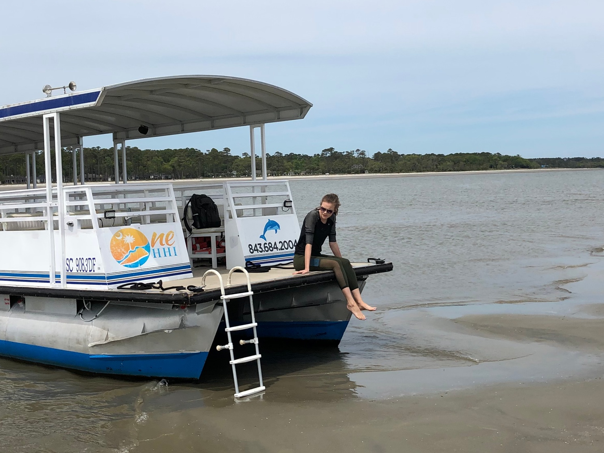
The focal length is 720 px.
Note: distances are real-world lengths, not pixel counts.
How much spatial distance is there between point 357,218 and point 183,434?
1247 inches

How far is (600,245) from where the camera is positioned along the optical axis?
21.2 m

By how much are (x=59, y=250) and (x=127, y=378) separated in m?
1.70

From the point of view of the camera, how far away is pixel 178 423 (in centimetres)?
693

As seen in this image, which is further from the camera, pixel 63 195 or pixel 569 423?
pixel 63 195

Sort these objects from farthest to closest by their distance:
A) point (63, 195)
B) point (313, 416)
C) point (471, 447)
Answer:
point (63, 195) → point (313, 416) → point (471, 447)

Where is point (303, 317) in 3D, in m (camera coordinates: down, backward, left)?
(1.23, -9.75, -0.02)

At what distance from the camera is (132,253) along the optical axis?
27.1 feet

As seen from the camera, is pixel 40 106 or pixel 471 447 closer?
pixel 471 447

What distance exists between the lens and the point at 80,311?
8387 mm

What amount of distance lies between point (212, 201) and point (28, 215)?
2457mm

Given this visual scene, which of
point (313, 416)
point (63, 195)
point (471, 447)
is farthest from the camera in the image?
point (63, 195)

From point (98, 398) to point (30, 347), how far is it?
1.61 meters

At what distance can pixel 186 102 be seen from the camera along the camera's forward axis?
9867 millimetres

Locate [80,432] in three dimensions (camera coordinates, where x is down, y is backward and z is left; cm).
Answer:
(195, -686, 211)

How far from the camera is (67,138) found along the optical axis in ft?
42.5

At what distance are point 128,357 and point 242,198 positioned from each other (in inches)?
110

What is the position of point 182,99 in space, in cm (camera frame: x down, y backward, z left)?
(-173, -966, 162)

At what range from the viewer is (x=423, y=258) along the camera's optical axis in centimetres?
1983

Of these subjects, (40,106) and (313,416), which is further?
(40,106)

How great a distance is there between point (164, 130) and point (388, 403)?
20.4 ft

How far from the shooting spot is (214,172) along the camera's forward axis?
991 inches

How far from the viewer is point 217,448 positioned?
20.4 ft
